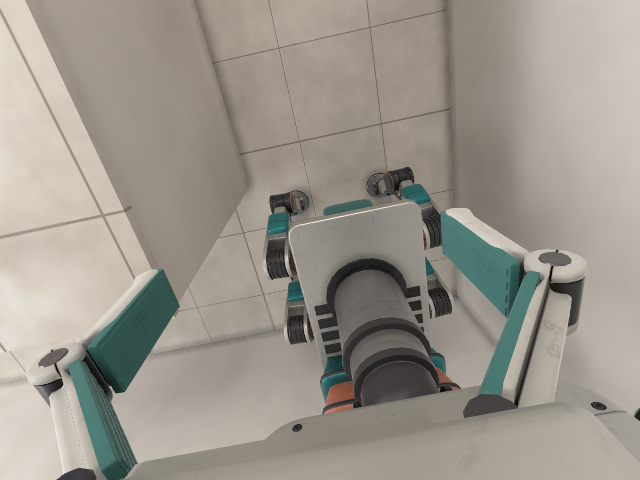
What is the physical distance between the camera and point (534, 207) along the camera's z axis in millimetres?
804

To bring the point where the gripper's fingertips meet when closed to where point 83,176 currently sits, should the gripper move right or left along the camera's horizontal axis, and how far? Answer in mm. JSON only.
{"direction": "left", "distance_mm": 294}

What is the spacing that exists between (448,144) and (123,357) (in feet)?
4.200

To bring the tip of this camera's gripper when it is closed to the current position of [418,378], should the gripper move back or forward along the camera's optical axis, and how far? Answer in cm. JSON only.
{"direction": "forward", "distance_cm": 31.1}

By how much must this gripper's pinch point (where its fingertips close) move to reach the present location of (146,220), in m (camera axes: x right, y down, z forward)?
(-0.255, -0.040, 0.323)

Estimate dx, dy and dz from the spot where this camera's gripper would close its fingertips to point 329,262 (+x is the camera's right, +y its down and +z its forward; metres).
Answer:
(0.030, 0.042, 0.585)

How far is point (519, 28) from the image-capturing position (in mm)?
729

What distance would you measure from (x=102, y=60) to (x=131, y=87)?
0.065m

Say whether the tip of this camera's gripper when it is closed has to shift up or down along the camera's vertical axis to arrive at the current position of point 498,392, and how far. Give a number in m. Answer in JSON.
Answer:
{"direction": "down", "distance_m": 0.022}

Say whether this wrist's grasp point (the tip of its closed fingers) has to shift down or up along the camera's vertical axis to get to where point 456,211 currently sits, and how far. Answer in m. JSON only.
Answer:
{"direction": "up", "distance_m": 0.024}

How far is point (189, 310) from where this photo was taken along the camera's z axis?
57.00 inches

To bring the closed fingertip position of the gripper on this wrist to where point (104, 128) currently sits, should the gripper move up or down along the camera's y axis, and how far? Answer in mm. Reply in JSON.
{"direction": "up", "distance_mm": 161}

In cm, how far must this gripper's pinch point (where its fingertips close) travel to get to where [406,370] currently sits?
39.7

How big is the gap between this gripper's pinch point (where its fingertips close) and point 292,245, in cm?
56.6

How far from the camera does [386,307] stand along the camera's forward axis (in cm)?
60.8

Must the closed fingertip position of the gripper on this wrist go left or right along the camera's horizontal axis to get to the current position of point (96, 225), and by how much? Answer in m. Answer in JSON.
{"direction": "left", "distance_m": 0.296}

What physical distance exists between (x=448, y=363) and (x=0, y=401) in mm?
1913

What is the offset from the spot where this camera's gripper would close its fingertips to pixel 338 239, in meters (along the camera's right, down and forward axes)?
(0.050, -0.012, 0.563)

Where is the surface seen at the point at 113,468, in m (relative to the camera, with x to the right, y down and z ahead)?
(-0.047, 0.052, 0.074)

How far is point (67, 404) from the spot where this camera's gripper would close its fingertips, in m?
0.108
